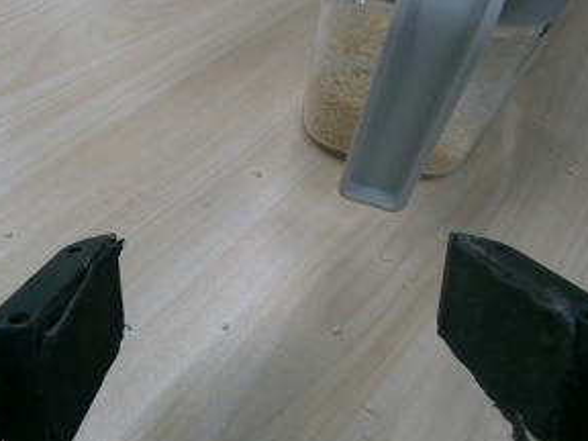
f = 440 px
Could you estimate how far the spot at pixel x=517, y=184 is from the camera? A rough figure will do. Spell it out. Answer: Nineteen centimetres
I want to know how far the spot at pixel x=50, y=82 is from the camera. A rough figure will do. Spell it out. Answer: Nineteen centimetres
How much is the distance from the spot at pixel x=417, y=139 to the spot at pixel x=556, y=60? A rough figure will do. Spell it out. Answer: Seventeen centimetres
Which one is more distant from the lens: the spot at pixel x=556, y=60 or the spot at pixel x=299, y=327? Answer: The spot at pixel x=556, y=60
